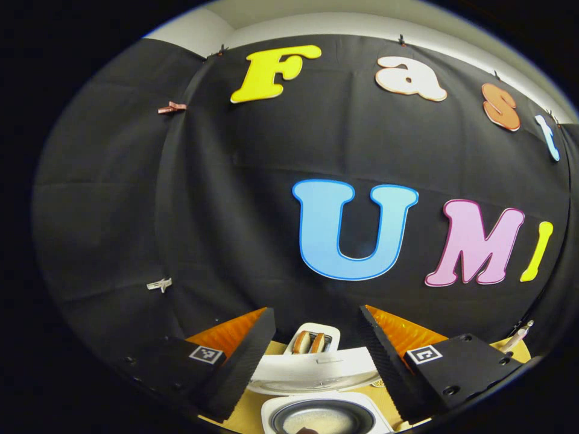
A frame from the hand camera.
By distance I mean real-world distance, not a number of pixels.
* **line length pixel x=300, y=250 to pixel x=219, y=247:** 256 mm
* **closer to viewer pixel x=186, y=129 vs pixel x=458, y=281:** pixel x=458, y=281
* **nearer to lens (pixel x=393, y=176 / pixel x=219, y=247):** pixel x=393, y=176
* **distance from camera to pixel x=254, y=235:** 558 mm
* **viewer distance to pixel x=300, y=250:** 533 mm
* **pixel x=242, y=139 camera range:** 542 mm
